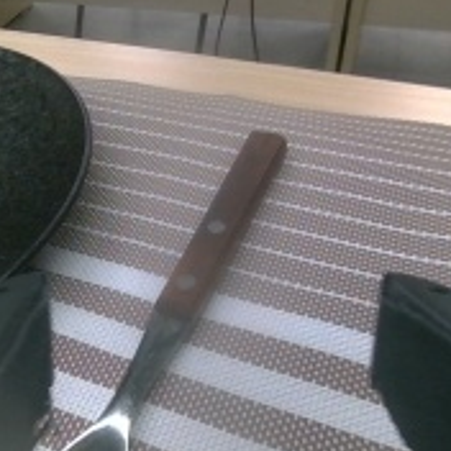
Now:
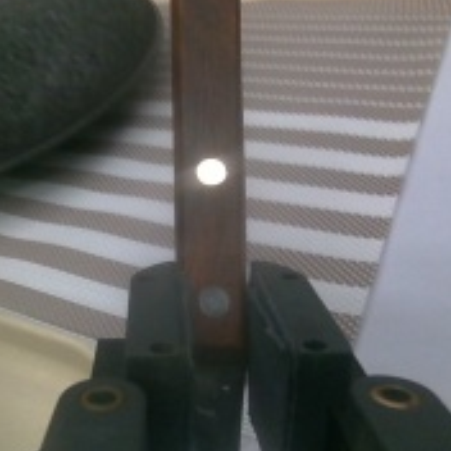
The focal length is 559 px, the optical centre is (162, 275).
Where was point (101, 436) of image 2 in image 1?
on the gripper
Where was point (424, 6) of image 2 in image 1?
[420, 140]
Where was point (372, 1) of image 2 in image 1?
[356, 121]
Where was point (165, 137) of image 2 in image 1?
[84, 308]
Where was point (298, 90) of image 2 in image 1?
[271, 252]
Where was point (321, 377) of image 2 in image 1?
on the gripper
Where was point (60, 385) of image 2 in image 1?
out of view
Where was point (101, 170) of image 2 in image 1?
out of view
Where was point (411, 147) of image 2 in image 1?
hidden
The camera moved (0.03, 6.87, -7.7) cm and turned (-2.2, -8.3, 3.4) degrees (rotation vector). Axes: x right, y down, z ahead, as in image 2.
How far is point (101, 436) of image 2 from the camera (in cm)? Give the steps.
In image 1: it moves with the camera, so can't triangulate
Depth by eye ≈ 6.3 cm
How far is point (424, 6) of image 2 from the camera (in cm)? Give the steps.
In image 1: (420, 140)
Lens distortion: small
Corrected for the turn = (420, 140) rotated by (2.2, 8.3, -3.4) degrees = (519, 86)
Parallax in x = 519 − 424 = 95 px
Pixels from centre = 519 − 162 = 357 px
Depth = (focal length × move right − pixels from centre × move ahead) ÷ parallax = (559 × 0.03 − 357 × (-7.7)) ÷ 95 = (16.77 − (-2748.9)) ÷ 95 = 2765.67 ÷ 95 = 29.1 cm
